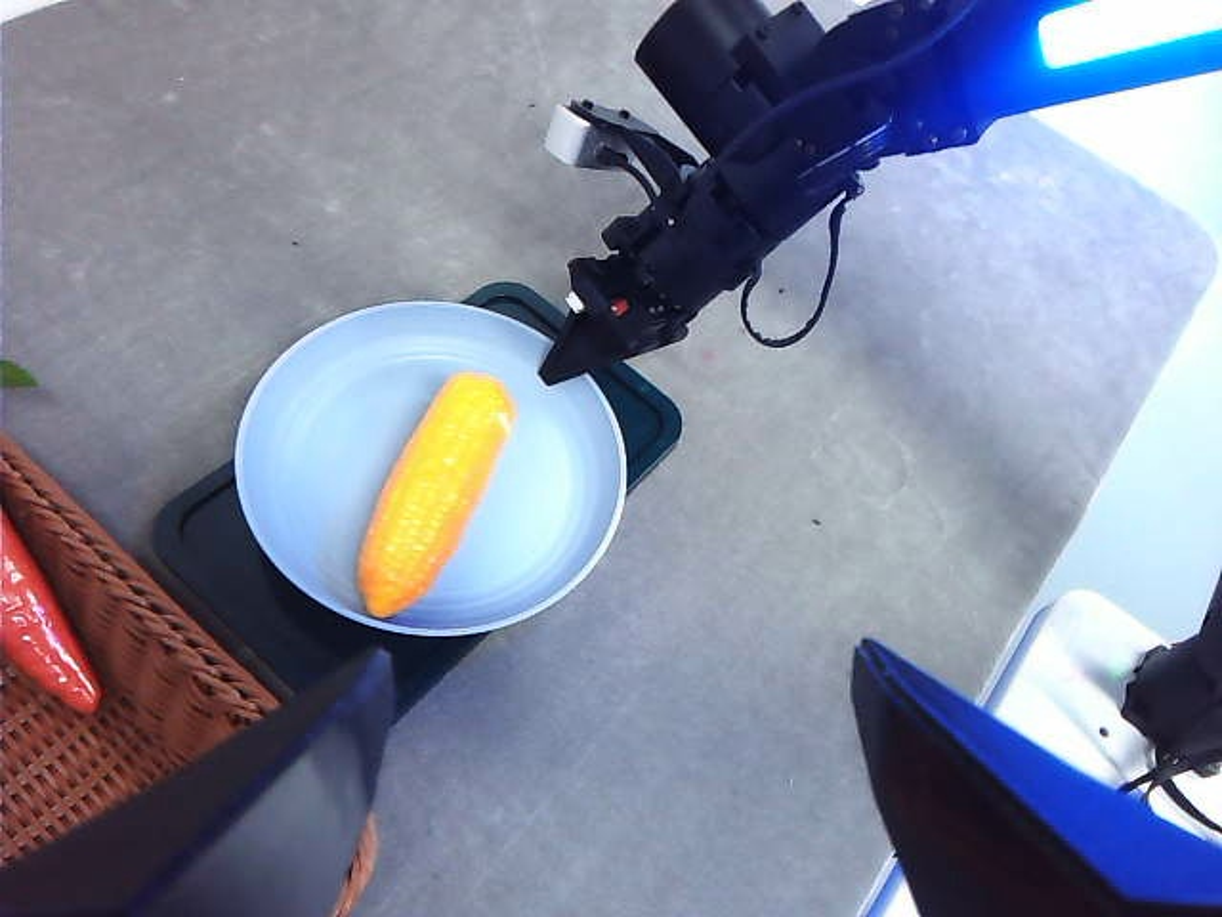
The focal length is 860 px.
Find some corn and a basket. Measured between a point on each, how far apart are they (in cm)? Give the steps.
Corn: pixel (440, 478), depth ≈ 43.9 cm
Basket: pixel (176, 692), depth ≈ 36.7 cm
Offset in the image plane ≈ 13.0 cm
Depth offset = 43.9 - 36.7 = 7.2 cm
Distance = √(offset in the image plane² + depth offset²) = √(13.0² + 7.2²) = 14.9 cm
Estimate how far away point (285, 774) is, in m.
0.091
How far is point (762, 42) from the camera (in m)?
0.388
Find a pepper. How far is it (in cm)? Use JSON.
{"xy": [41, 644], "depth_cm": 37.5}
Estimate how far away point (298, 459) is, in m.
0.474
